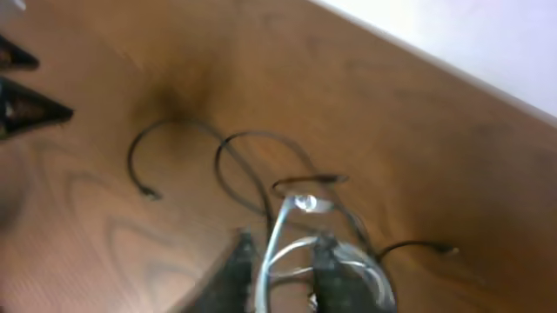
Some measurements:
<question>How far does the camera sit from pixel 231,187?
A: 17.0 inches
B: 11.5 inches</question>
<answer>A</answer>
<question>In this picture, how far from the camera is pixel 463,271?
A: 14.5 inches
B: 52.4 inches
C: 27.6 inches
D: 7.6 inches</question>
<answer>A</answer>
<question>Of pixel 379,252 and pixel 281,32, is the latter farther from the camera?
A: Yes
B: No</question>
<answer>A</answer>
<question>Please estimate how far pixel 379,252 lies from pixel 463,271.
A: 7.3 inches
B: 4.3 inches
C: 12.3 inches</question>
<answer>B</answer>
